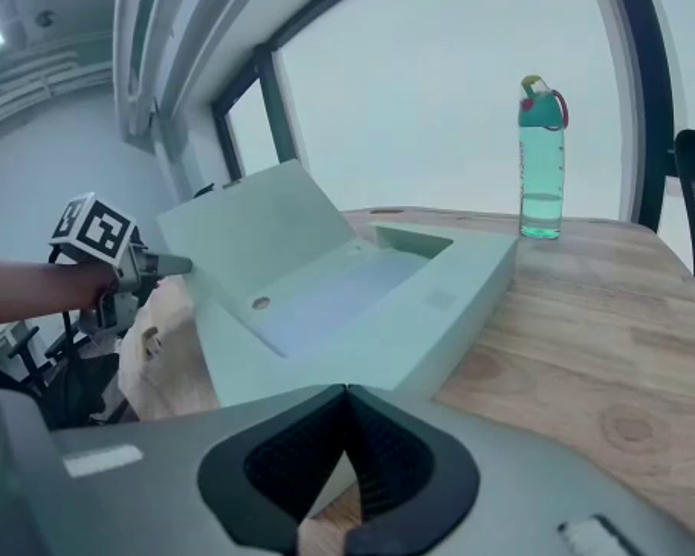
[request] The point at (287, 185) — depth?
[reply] Roughly 41.0 cm.
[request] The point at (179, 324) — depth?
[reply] Roughly 34.3 cm.
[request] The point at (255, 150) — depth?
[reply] Roughly 157.5 cm.
